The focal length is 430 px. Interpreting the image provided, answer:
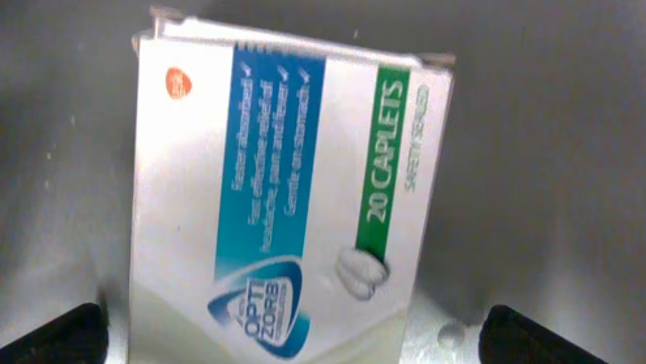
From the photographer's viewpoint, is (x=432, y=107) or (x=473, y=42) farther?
(x=473, y=42)

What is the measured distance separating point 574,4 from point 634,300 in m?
0.075

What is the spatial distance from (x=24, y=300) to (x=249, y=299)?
60 mm

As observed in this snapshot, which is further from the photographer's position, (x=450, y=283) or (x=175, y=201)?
(x=450, y=283)

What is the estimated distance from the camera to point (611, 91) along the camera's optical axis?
105mm

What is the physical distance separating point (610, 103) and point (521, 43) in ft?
0.088

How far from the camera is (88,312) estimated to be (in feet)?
0.298

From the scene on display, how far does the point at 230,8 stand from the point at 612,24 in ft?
0.290

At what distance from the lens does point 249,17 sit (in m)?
0.092

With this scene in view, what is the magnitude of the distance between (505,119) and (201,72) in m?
0.072

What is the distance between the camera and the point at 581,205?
0.108 m

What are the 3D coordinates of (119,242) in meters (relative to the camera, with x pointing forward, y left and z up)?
(0.095, 0.047, -0.014)

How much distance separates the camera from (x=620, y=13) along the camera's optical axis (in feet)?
0.337

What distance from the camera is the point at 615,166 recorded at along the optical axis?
10.8 centimetres

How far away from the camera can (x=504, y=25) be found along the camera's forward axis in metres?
0.099

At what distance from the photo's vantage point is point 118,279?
96 mm

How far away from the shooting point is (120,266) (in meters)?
0.096

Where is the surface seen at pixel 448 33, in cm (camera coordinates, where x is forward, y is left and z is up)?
(9.8, -2.8, 3.4)

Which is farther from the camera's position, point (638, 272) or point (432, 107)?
point (638, 272)

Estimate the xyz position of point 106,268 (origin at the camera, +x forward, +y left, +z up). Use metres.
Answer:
(0.095, 0.051, -0.020)

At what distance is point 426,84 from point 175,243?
0.052 m
